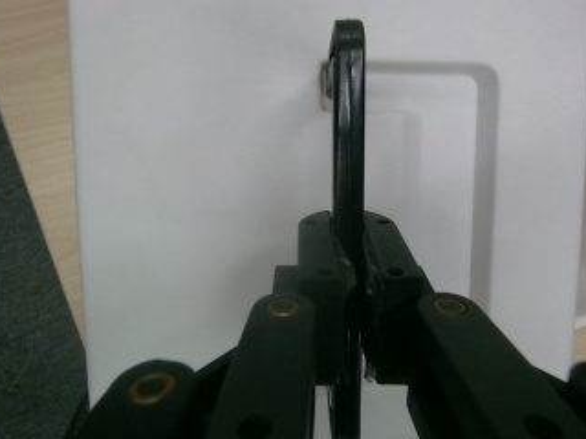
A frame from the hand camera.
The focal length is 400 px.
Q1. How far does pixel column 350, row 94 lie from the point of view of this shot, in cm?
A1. 8.7cm, roughly.

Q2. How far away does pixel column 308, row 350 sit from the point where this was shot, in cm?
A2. That's 6.2cm.

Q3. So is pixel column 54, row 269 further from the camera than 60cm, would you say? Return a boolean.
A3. true

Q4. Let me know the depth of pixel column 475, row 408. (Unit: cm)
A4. 5.1cm or so.

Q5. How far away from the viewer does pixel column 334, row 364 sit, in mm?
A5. The camera is 80mm from pixel column 334, row 364.

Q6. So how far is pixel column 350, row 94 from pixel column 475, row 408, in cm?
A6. ~6.4cm

